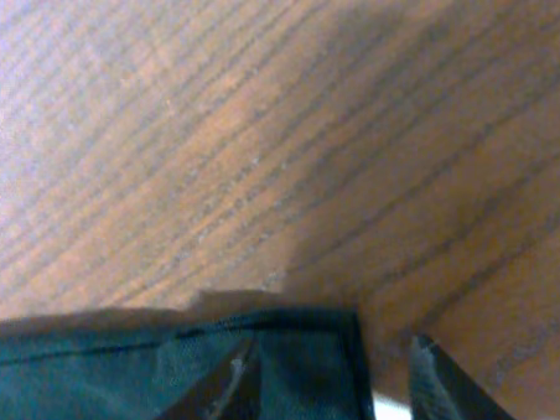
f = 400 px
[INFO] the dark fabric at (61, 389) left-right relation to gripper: Left.
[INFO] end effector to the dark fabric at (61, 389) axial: 23 millimeters.
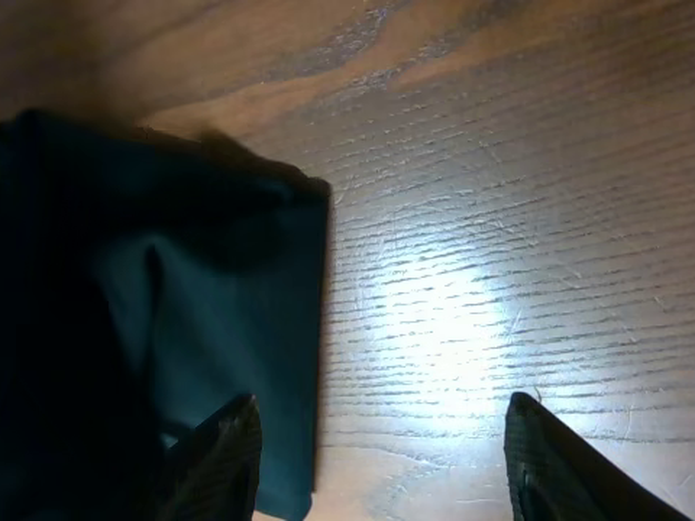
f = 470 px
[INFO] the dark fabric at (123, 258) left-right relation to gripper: Left.
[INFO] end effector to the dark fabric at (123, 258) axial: 129 millimeters.
